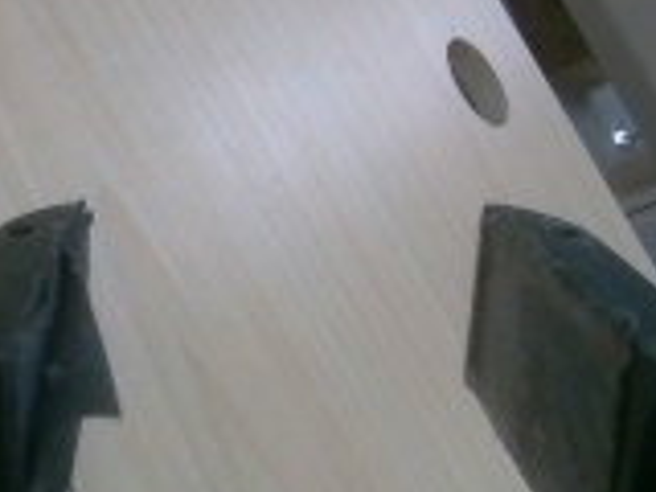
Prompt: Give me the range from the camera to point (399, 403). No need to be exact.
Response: 12 in

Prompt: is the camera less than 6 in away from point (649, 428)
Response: Yep

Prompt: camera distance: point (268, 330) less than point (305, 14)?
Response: Yep

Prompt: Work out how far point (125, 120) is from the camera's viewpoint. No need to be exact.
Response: 10 in

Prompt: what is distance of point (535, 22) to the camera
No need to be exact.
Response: 103 in

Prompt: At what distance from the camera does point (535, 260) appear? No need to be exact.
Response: 4 in

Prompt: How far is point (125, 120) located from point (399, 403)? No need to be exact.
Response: 5 in

